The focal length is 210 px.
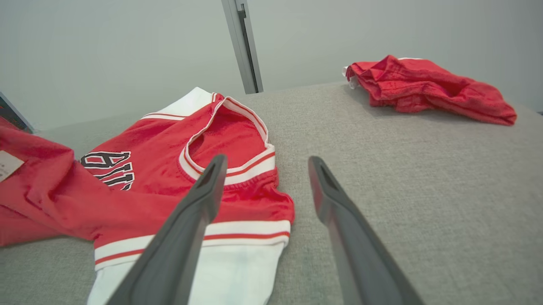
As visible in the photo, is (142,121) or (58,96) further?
(58,96)

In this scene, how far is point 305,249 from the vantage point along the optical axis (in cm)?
15.2

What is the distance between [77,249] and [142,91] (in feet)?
2.314

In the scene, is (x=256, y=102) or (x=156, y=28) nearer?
(x=256, y=102)

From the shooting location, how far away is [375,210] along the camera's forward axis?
0.167 metres

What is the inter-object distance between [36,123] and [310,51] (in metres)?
1.209

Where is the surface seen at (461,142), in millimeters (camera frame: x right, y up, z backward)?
(199, 8, -209)

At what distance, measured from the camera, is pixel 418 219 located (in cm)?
15.6

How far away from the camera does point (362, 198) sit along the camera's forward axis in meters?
0.176

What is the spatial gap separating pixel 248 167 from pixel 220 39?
1.897 feet

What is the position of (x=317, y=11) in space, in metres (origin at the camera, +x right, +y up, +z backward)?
(0.133, 0.387, -0.569)

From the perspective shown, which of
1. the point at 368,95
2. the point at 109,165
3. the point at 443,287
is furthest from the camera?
the point at 368,95

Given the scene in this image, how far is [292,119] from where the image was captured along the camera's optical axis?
0.294 metres

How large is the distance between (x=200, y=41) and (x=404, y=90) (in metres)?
0.605

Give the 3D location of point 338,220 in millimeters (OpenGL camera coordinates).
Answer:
(24, -25, -73)

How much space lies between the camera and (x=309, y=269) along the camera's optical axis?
5.60 inches

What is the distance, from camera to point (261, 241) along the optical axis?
151 mm

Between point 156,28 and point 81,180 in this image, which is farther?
point 156,28

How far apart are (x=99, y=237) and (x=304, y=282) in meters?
0.175

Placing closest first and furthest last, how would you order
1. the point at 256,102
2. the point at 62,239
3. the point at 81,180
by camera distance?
the point at 62,239
the point at 81,180
the point at 256,102

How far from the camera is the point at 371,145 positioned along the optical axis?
0.225 m

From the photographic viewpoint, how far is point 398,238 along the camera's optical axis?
5.83 inches

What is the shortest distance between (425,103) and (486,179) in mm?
111
